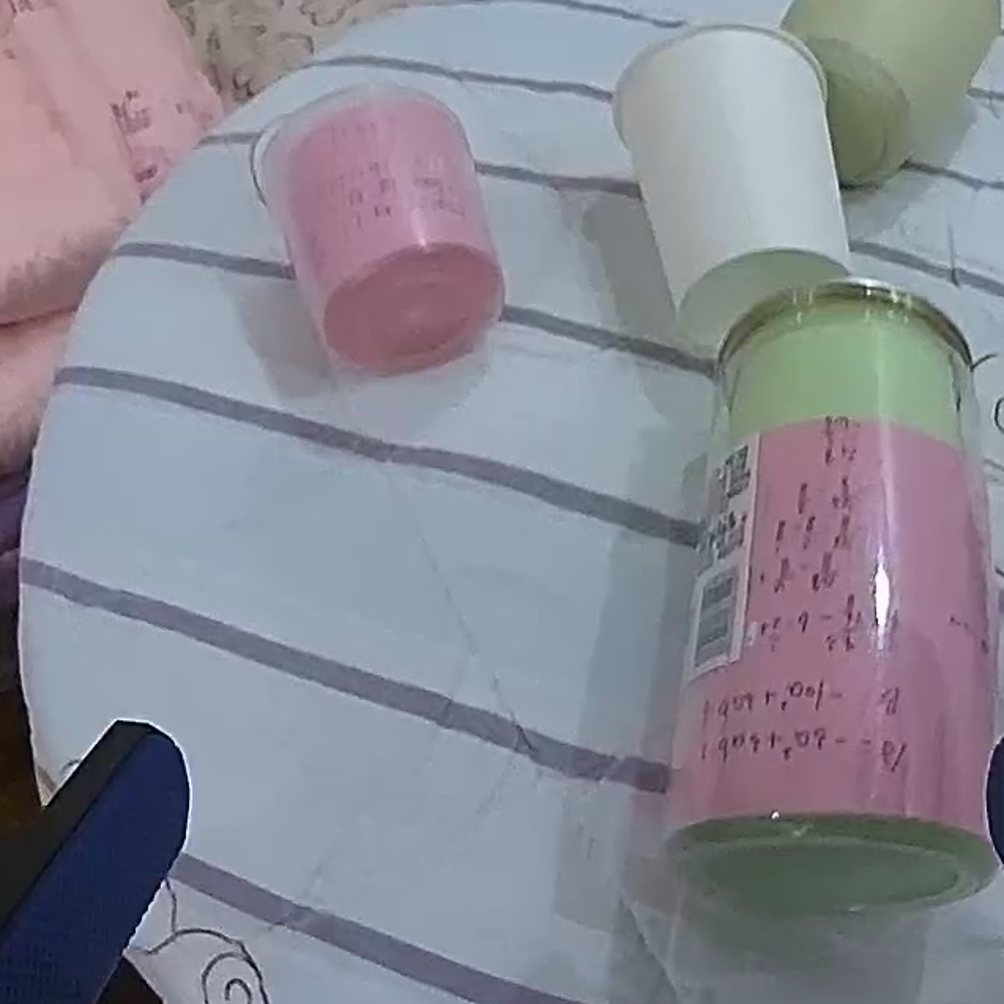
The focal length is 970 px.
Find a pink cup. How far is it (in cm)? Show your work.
Location: (369, 185)
Endpoints: (293, 267), (478, 189)
Size in the image = √((478 − 293)² + (267 − 189)²) = 201 px
Real size ≈ 5.8 cm
Distance from the camera = focal length × real size ÷ size in the image = 970 × 5.8 ÷ 201 = 28.0 cm
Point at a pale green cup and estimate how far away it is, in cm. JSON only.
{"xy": [896, 14], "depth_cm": 31.0}
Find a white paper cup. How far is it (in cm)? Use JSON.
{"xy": [721, 114], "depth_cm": 27.2}
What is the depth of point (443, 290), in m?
0.271
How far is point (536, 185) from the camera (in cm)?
34.1
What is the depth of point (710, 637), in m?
0.182
